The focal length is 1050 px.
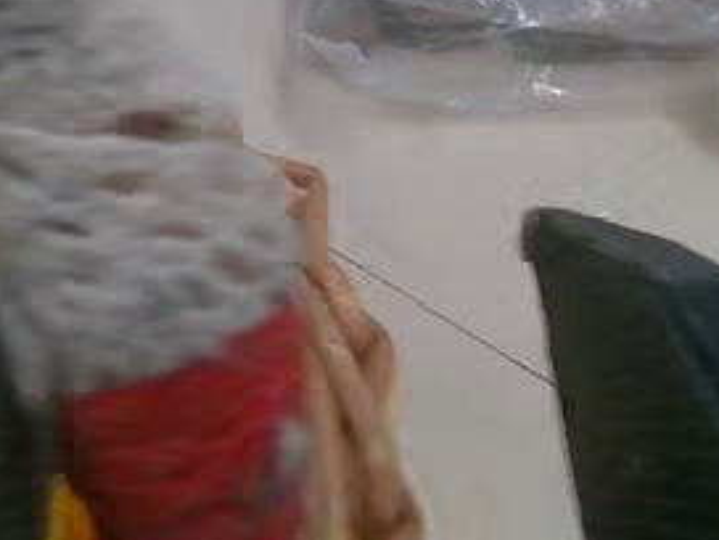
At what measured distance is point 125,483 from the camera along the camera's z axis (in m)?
0.070

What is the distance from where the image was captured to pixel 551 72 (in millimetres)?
394

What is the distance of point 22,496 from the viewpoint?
0.077 metres

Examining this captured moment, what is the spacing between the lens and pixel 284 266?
0.070 m

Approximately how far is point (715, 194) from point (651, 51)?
3.01 inches

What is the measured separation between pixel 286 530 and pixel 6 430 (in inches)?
0.84

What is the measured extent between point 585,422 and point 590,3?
33.0 centimetres

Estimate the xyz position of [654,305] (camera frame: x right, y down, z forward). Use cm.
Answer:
(2.1, 0.2, 7.9)

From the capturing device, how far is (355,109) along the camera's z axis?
0.393m

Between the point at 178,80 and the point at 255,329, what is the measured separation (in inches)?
0.67

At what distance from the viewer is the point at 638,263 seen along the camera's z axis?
8.3cm

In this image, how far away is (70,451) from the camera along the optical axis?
71 millimetres

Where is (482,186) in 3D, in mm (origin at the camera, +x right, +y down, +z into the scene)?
(40, -28, 356)

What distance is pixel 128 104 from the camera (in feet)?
0.208

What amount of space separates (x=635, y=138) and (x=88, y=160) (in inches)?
12.92

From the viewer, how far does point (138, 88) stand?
0.064m

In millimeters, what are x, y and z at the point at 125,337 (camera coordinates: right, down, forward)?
(-15, 4, 66)
